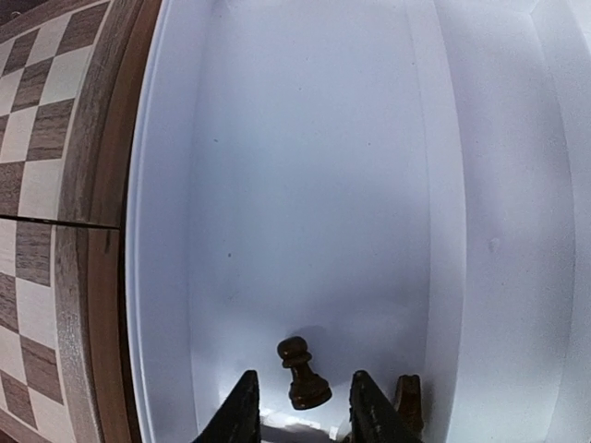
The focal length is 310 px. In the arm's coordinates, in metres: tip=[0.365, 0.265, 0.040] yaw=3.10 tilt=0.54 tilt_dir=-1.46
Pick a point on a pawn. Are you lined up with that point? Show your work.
Pawn: at (308, 391)
Spot straight below the gripper: (309, 367)
Error right in the image ≈ 0.000 m
Error up in the image ≈ -0.009 m
Image right, in the arm's axes = (cos(yaw), sin(yaw)) = (cos(3.10), sin(3.10)) = (-0.999, 0.042)
Image up, in the arm's axes = (-sin(yaw), cos(yaw)) = (-0.042, -0.999)
Move = error right × image right + error up × image up = 0.000 × (-0.999, 0.042) + (-0.009) × (-0.042, -0.999) = (0.000, 0.009) m
Goal = tip + move = (0.365, 0.265) + (0.000, 0.009) = (0.365, 0.274) m
Distance to move = √(0.000² + 0.009²) = 0.009 m
Lined up (within 0.02 m)? 0.009 < 0.02, so yes
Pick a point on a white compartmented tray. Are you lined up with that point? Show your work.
White compartmented tray: at (360, 180)
Spot straight below the gripper: (309, 367)
Error right in the image ≈ 0.021 m
Error up in the image ≈ 0.072 m
Image right, in the arm's axes = (cos(yaw), sin(yaw)) = (cos(3.10), sin(3.10)) = (-0.999, 0.042)
Image up, in the arm's axes = (-sin(yaw), cos(yaw)) = (-0.042, -0.999)
Move = error right × image right + error up × image up = 0.021 × (-0.999, 0.042) + 0.072 × (-0.042, -0.999) = (-0.024, -0.071) m
Goal = tip + move = (0.365, 0.265) + (-0.024, -0.071) = (0.341, 0.194) m
Distance to move = √((-0.024)² + (-0.071)²) = 0.075 m
Lined up (within 0.02 m)? 0.075 ≥ 0.02, so no
